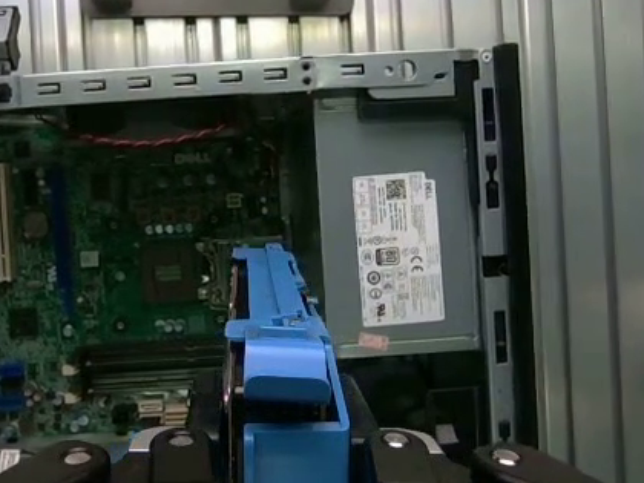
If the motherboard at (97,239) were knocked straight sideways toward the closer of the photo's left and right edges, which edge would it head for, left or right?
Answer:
Left.
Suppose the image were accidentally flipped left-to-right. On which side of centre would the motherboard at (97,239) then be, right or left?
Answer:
Right.
